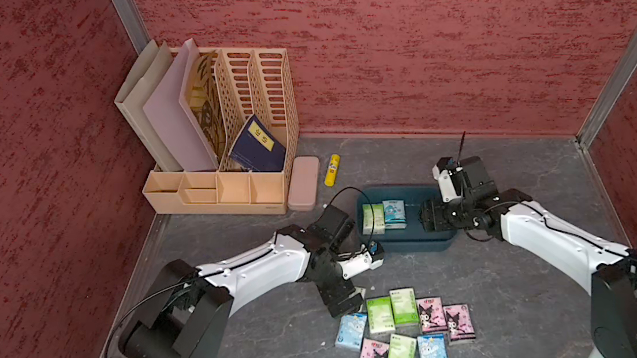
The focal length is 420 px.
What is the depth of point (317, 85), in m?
1.135
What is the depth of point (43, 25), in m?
0.720
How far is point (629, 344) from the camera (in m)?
0.471
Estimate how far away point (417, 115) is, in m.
1.221
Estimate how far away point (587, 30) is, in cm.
100.8
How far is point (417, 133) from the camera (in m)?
1.268
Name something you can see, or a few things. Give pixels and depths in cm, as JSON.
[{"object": "green tissue pack", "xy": [403, 301], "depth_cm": 88.6}, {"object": "pink Kuromi pack bottom", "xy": [373, 355], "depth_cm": 81.8}, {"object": "pink Kuromi pack", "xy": [458, 318], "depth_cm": 86.8}, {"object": "pink folder", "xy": [183, 141], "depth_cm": 98.8}, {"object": "green tissue pack", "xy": [380, 317], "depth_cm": 86.8}, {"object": "pink Kuromi tissue pack", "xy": [432, 319], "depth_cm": 86.8}]
